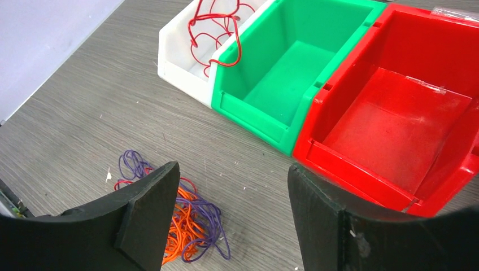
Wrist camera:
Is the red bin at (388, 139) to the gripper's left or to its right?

Looks like right.

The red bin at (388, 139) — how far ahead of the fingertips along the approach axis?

Around 8.1 centimeters forward.

